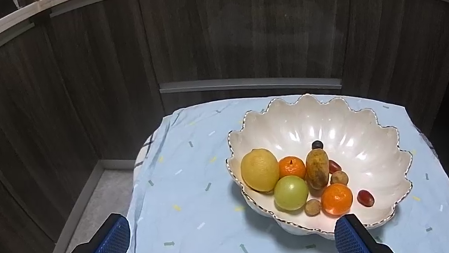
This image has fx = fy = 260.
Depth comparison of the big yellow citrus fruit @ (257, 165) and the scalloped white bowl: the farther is the scalloped white bowl.
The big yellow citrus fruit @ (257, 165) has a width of two inches.
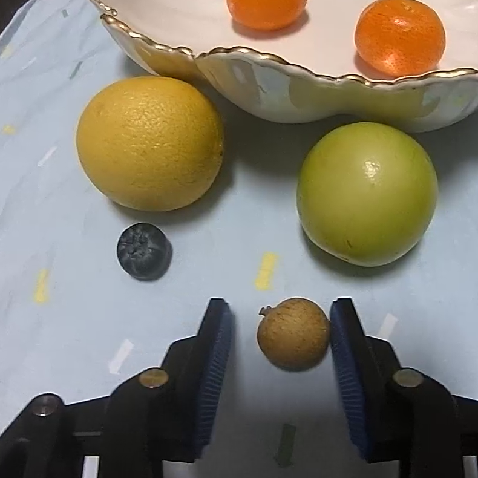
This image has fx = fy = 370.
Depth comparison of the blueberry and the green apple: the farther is the blueberry.
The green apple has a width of two inches.
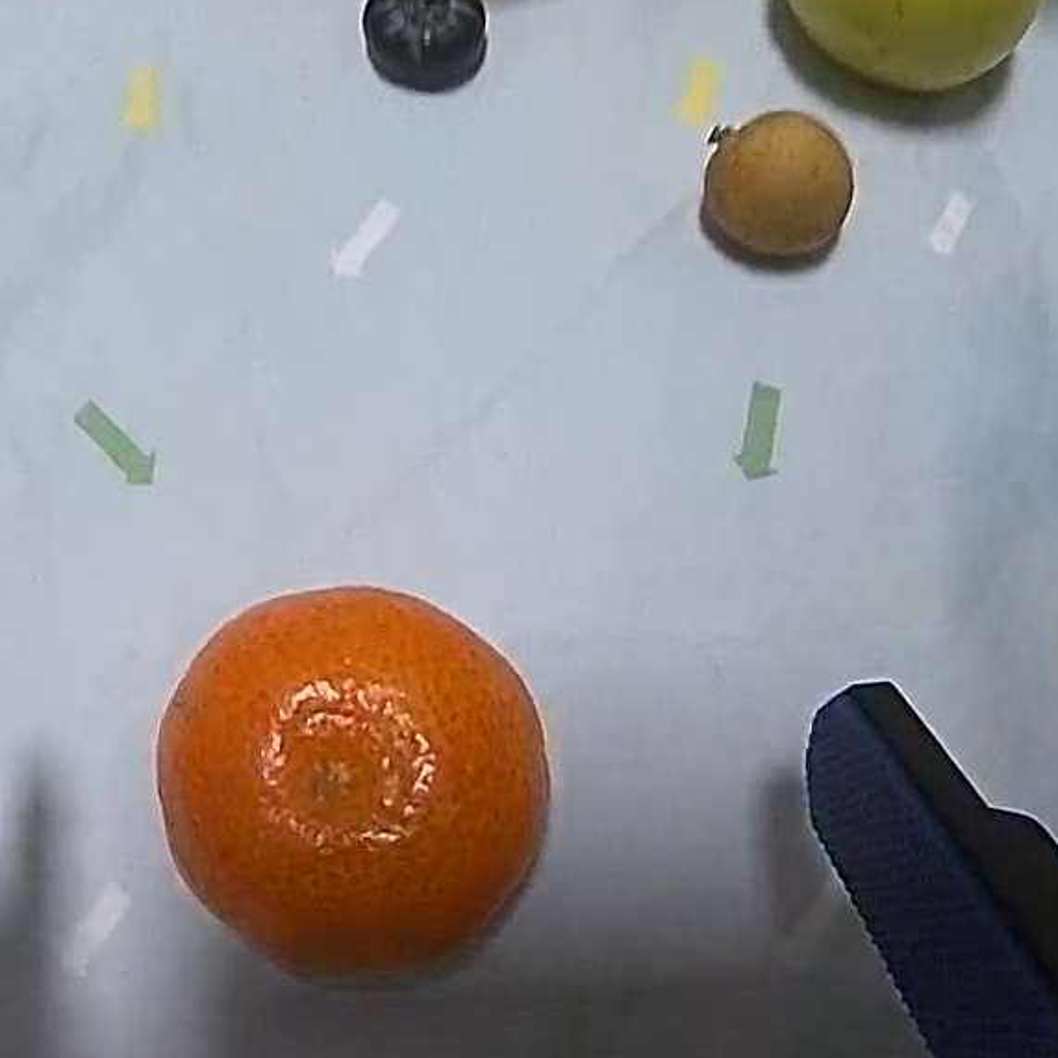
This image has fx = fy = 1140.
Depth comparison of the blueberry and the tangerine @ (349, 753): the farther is the blueberry.
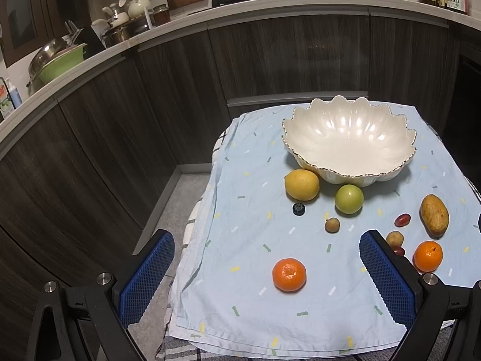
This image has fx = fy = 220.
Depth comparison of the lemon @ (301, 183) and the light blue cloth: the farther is the lemon.
